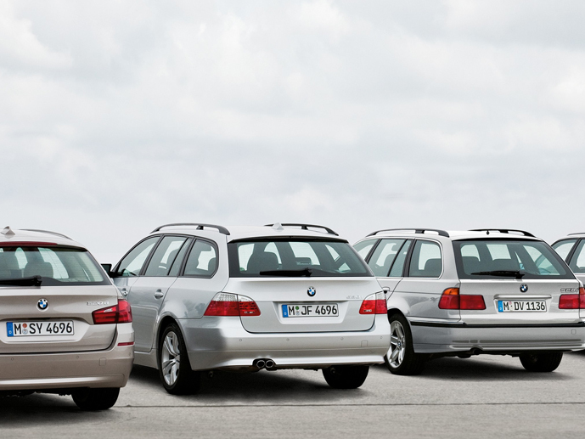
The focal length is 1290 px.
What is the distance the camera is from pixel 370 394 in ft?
42.1

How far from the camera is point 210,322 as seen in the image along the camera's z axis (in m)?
12.1

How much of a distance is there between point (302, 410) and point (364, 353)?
1.14 meters

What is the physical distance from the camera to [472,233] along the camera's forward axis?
49.0ft

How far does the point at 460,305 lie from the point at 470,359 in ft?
10.7

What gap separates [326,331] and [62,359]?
2.89m

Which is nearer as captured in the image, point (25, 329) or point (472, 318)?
point (25, 329)

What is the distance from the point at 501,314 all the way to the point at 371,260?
7.79 feet

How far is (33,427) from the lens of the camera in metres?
10.3

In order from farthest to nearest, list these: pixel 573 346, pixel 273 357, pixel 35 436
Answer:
pixel 573 346
pixel 273 357
pixel 35 436

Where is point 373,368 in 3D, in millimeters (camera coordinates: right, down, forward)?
(979, 1804, 15679)

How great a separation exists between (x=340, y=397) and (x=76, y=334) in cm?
310

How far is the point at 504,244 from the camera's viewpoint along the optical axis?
48.8 feet

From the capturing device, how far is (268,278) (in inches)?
484

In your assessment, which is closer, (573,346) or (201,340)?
(201,340)

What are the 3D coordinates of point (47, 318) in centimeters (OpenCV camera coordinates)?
(-198, 80, 1045)

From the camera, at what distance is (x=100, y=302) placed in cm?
1074

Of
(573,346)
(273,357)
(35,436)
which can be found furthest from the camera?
(573,346)

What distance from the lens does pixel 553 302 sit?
47.7 ft

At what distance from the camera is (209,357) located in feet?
39.6

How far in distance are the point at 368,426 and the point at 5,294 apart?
3.10 m

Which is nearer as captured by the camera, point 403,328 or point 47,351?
point 47,351

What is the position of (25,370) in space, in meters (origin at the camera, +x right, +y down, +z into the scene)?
(-2.13, 1.20, 10.28)
